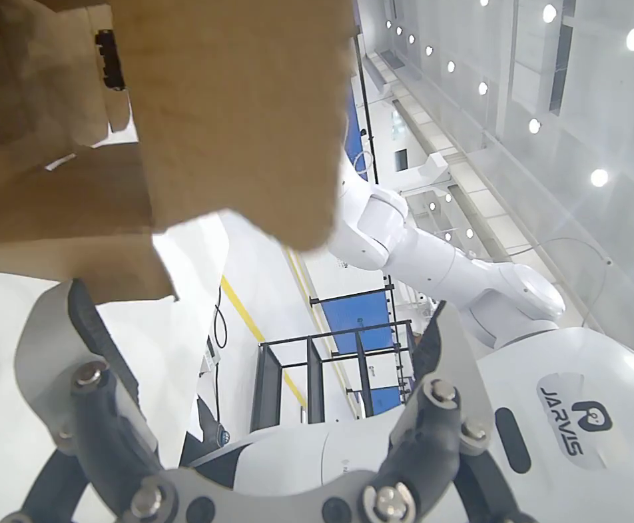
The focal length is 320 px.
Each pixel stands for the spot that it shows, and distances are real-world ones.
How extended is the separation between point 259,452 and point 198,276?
1.101 ft

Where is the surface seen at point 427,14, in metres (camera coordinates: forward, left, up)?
(6.125, -1.971, 4.412)

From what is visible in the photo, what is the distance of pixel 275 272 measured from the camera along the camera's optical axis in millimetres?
3111

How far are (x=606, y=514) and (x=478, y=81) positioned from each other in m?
6.495

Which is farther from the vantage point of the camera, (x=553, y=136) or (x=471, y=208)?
(x=471, y=208)

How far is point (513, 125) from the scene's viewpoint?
508.3cm

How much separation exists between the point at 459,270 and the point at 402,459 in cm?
53.5

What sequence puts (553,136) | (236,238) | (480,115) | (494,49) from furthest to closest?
(480,115), (494,49), (553,136), (236,238)

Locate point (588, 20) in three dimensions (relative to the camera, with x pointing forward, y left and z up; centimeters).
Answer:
(365.5, -292.4, 258.6)

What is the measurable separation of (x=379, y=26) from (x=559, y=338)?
791.3 centimetres

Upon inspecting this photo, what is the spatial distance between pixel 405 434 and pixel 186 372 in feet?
1.451

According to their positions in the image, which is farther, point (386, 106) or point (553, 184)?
point (386, 106)

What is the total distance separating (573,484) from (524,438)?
0.183 feet

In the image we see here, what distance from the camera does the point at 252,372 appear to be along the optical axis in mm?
2081

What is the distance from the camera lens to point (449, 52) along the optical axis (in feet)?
19.431

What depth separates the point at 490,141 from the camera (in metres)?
5.535

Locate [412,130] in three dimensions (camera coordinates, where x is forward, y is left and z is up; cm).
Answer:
(635.9, -176.1, 241.9)

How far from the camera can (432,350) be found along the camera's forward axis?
0.105 m

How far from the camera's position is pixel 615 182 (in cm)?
384.1

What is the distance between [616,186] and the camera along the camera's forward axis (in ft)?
12.584

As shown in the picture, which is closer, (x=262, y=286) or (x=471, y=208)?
(x=262, y=286)

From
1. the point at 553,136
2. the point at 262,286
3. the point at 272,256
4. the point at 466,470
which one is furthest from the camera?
the point at 553,136

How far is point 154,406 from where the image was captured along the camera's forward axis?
1.172ft
